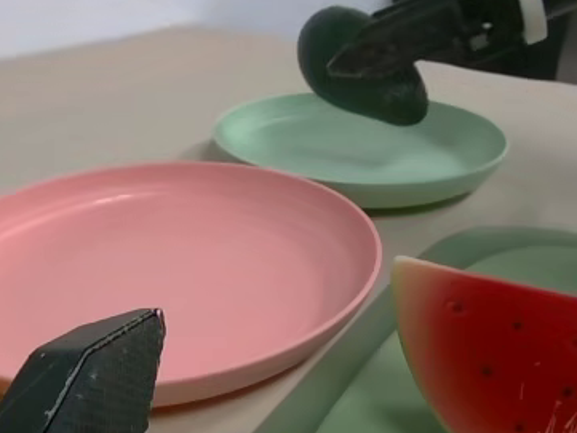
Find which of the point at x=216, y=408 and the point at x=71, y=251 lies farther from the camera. Probably the point at x=71, y=251.
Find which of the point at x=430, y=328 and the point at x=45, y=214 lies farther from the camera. Probably the point at x=45, y=214.
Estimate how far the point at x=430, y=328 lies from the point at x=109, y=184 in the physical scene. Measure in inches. The distance is about 9.2 inches.
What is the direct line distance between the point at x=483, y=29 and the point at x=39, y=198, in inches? 9.4 inches
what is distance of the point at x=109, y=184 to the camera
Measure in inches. I'd say 13.9 inches.
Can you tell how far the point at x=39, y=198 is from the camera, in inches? 12.9 inches or so.
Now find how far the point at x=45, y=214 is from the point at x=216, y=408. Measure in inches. Roughly 6.6 inches in a straight line.
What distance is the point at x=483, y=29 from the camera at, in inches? About 12.4 inches.
